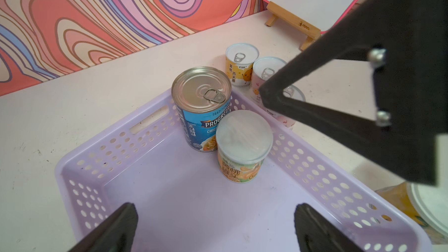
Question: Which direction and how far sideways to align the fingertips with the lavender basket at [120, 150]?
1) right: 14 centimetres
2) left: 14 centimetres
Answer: 2

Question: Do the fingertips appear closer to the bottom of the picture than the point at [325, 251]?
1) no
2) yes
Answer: 1

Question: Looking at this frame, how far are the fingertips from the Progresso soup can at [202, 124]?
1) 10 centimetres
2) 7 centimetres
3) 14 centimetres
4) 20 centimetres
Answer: 3

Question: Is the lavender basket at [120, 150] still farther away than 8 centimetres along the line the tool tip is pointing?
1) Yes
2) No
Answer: 1

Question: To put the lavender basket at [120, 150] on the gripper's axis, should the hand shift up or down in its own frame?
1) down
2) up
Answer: 1

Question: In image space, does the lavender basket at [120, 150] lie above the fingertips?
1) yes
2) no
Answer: 1

